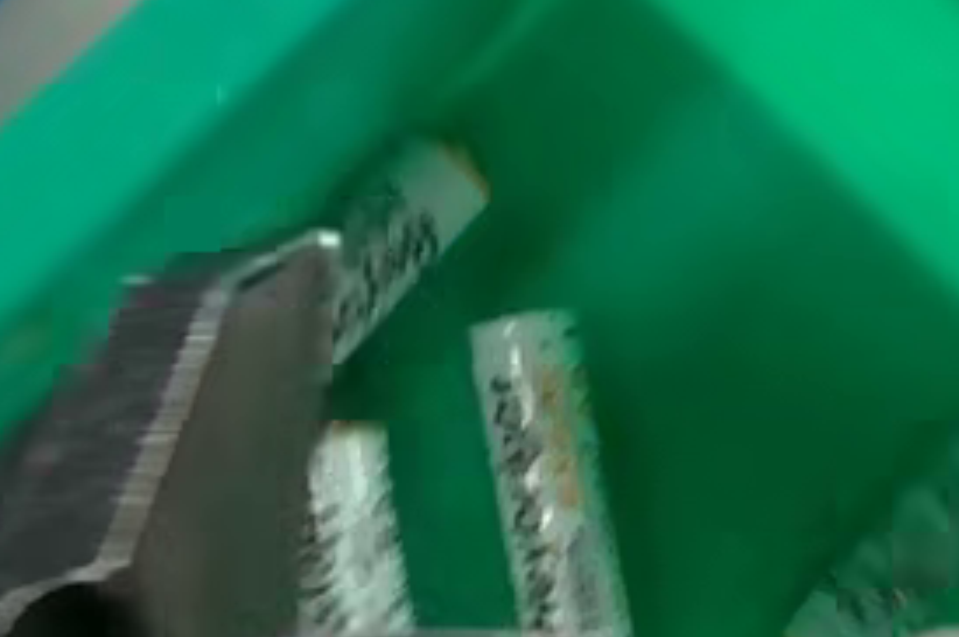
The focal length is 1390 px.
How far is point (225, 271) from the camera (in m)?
0.083
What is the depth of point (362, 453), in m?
0.177
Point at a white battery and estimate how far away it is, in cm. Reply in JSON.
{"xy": [530, 383], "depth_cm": 18.5}
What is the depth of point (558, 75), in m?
0.201
